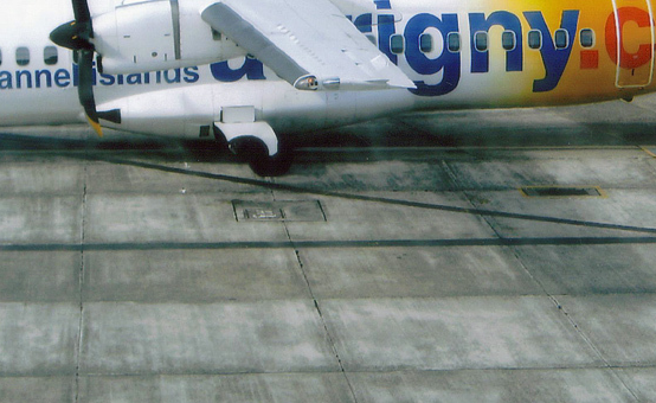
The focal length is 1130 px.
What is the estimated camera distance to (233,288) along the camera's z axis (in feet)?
58.3

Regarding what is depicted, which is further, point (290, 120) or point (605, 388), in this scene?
point (290, 120)

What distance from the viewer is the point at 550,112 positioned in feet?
88.2

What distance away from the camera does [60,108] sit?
73.0 feet

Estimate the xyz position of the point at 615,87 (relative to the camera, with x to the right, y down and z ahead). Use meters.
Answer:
(5.91, -2.36, 23.25)

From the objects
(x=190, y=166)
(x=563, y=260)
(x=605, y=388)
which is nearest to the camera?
(x=605, y=388)

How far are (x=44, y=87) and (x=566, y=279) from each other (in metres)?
10.7

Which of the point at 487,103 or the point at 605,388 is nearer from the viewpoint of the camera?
the point at 605,388

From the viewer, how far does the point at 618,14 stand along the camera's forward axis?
22.9m

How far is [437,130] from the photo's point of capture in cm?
2533

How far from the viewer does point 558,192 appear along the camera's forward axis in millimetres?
21790

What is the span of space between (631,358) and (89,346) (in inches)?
299

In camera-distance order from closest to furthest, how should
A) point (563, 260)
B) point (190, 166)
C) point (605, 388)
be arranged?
point (605, 388) < point (563, 260) < point (190, 166)

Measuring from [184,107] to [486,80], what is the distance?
6.15 metres

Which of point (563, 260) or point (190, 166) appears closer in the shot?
point (563, 260)

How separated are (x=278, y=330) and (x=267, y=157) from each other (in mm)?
6104

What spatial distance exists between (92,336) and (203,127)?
22.5 ft

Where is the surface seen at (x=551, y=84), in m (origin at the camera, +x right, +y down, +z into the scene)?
(4.57, -2.40, 23.13)

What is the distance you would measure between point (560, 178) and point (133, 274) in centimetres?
903

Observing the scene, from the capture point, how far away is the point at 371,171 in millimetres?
22808

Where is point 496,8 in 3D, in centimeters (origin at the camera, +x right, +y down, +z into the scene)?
(345, -394, 2298)

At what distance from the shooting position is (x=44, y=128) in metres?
25.2

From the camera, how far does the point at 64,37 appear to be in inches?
804
